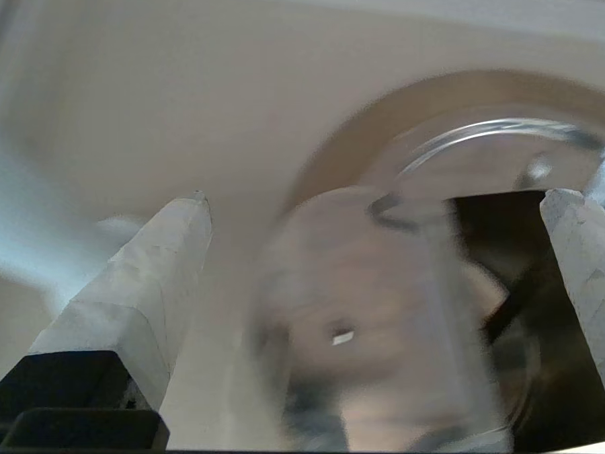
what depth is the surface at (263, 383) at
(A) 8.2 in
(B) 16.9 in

A

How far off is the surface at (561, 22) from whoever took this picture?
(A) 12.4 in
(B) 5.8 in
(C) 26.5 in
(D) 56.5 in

A

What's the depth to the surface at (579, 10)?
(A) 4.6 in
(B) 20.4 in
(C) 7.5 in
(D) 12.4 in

D

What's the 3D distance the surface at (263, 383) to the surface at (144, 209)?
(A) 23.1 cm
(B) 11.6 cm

B

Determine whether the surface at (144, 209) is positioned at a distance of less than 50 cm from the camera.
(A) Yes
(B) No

A

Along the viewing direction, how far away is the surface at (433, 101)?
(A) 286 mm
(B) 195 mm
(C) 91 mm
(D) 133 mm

A

